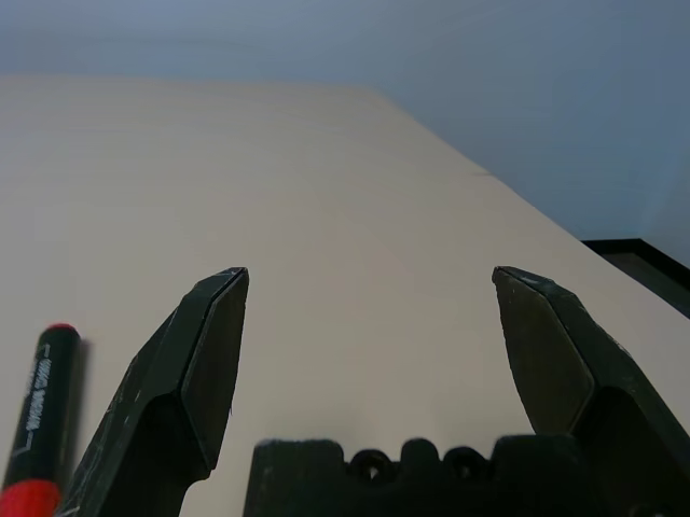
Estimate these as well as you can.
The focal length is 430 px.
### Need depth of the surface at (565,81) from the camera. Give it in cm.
Approx. 99 cm.

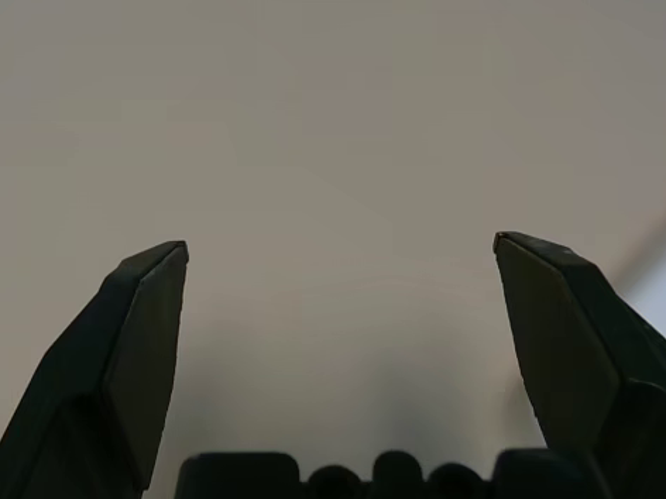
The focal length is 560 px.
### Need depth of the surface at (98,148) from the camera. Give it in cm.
Approx. 24 cm.

